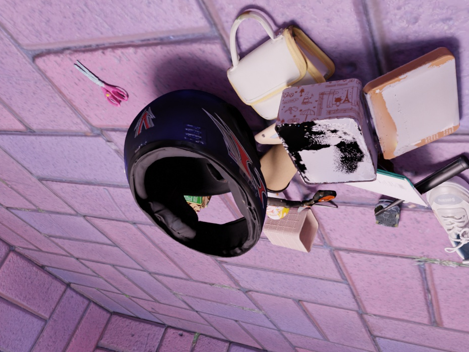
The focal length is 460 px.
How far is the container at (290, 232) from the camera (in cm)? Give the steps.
Edge pixels: (262, 229), (317, 229)
Real size ≈ 14.3 cm
Apparent size = 317 − 262 = 55 px
Distance from the camera = focal length × real size / apparent size = 460 × 14.3 / 55 = 119.6 cm
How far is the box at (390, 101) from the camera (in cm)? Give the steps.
Edge pixels: (282, 143), (458, 96)
Real size ≈ 28.4 cm
Apparent size = √((458 − 282)² + (143 − 96)²) = 182 px
Distance from the camera = focal length × real size / apparent size = 460 × 28.4 / 182 = 71.8 cm
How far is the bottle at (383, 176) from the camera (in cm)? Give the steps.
Edge pixels: (352, 182), (413, 201)
Real size ≈ 12.7 cm
Apparent size = √((413 − 352)² + (201 − 182)²) = 64 px
Distance from the camera = focal length × real size / apparent size = 460 × 12.7 / 64 = 91.3 cm
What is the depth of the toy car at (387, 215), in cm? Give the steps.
Edge pixels: (387, 198), (387, 226)
Real size ≈ 6.2 cm
Apparent size = 226 − 198 = 28 px
Distance from the camera = focal length × real size / apparent size = 460 × 6.2 / 28 = 101.9 cm
